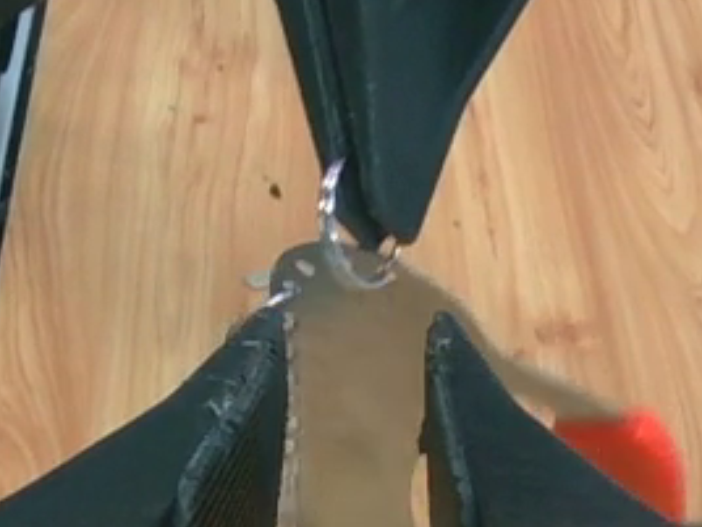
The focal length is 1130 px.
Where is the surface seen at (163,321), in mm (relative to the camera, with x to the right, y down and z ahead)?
(-86, 26, 528)

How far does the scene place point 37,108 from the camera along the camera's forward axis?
0.576 metres

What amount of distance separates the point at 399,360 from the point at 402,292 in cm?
1.3

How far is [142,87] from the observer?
0.604 meters

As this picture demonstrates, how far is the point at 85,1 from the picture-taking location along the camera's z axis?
2.055 ft

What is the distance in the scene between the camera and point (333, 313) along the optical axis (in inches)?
7.61

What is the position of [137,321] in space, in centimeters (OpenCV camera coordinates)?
(-9.7, 2.6, 52.5)

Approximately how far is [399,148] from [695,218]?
20.95 inches

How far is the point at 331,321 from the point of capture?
7.64 inches

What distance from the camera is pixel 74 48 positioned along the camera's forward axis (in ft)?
1.982

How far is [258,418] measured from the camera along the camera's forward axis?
116 mm

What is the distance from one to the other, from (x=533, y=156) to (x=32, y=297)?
0.302 m

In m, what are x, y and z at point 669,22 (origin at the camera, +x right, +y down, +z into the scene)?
(0.227, -0.172, 0.782)

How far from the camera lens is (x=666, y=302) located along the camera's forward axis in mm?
630

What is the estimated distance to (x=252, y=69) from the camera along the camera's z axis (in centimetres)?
63.5

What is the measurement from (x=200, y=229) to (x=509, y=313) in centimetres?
16.6
